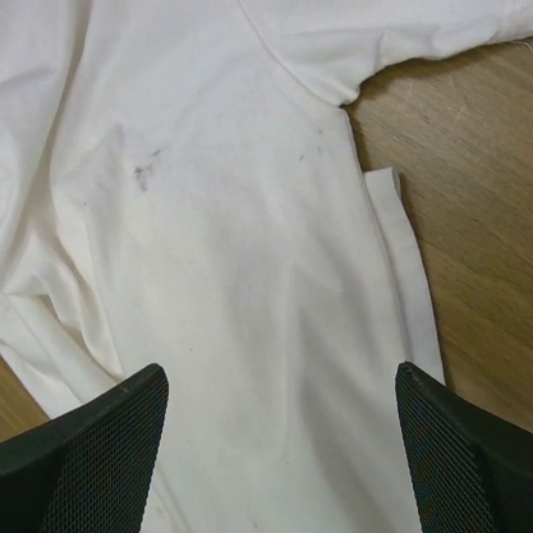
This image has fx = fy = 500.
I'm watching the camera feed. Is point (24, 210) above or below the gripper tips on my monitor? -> above
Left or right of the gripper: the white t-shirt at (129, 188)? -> left
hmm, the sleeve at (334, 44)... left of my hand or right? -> right
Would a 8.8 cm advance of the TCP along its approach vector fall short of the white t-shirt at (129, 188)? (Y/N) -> Y
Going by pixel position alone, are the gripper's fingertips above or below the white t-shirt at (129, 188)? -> below
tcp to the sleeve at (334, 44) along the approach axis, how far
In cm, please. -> 14.0
